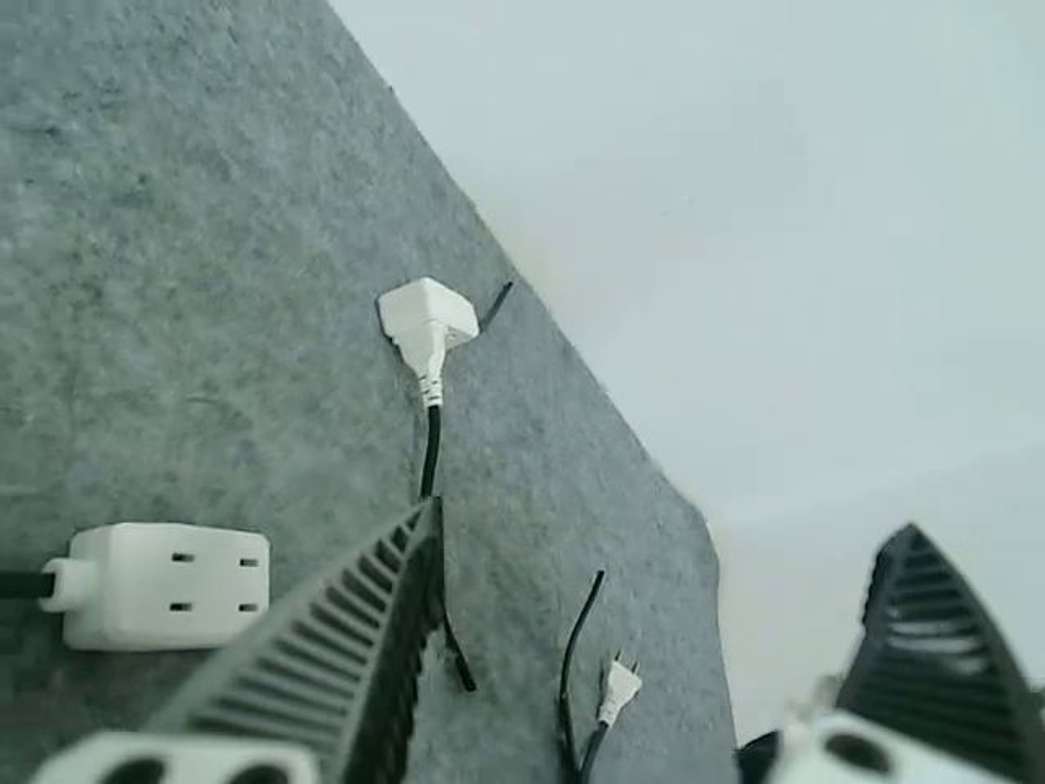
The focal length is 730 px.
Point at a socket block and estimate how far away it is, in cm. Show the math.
Location: (165, 585)
Endpoints: (56, 586), (268, 586)
Span in pixels = 268 - 56 = 212 px
Real span ~ 5.4 cm
Depth = focal length * real span / span in pixels = 730 * 5.4 / 212 = 18.6 cm
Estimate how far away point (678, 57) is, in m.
0.414
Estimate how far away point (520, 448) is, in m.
0.443
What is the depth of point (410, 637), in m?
0.104
